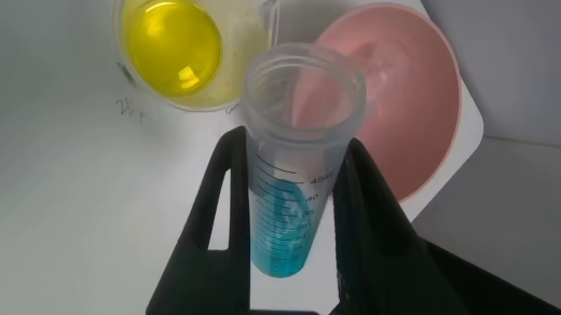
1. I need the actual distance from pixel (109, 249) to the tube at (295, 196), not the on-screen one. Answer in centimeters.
21.6cm
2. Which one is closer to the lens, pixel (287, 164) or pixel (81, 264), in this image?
pixel (287, 164)
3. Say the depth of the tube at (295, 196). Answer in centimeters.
11.6cm
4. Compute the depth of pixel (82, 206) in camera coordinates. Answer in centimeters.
25.5cm
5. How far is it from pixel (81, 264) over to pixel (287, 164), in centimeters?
23.7cm
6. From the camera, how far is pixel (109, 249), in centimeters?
26.9cm
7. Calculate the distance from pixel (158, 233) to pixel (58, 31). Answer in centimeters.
16.6cm
